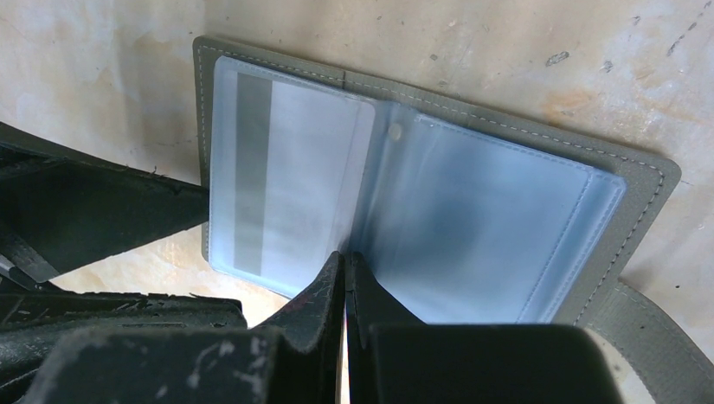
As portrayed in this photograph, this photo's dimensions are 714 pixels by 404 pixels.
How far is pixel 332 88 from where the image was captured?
12.3cm

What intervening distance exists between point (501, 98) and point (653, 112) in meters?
0.040

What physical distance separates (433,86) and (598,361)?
10.1cm

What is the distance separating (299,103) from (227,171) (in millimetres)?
42

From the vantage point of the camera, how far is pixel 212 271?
0.620 ft

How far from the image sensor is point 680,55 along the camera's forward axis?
0.315 ft

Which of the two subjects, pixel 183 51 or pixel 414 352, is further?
pixel 183 51

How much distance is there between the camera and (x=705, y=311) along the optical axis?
116 mm

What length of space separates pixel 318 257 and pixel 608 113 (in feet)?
0.353

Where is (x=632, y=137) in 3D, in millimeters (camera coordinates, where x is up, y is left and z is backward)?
(19, -79, -106)

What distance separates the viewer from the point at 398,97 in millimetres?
123

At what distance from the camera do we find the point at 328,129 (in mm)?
126

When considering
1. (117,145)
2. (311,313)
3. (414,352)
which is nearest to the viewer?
(414,352)

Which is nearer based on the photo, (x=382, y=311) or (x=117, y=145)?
(x=382, y=311)

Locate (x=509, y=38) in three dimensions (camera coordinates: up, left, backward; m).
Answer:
(0.047, -0.044, -0.108)

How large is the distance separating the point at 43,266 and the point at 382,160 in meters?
0.138

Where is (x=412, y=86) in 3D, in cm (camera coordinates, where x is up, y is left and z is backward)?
(3.8, -1.8, -12.2)

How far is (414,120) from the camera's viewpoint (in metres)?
0.122

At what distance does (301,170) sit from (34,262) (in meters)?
0.110

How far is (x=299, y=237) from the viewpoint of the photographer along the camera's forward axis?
147 mm

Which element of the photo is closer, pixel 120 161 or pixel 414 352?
pixel 414 352

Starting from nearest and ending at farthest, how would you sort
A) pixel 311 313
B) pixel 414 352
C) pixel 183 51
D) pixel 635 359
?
pixel 414 352
pixel 311 313
pixel 635 359
pixel 183 51

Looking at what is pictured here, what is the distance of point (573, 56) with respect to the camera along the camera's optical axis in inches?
4.10
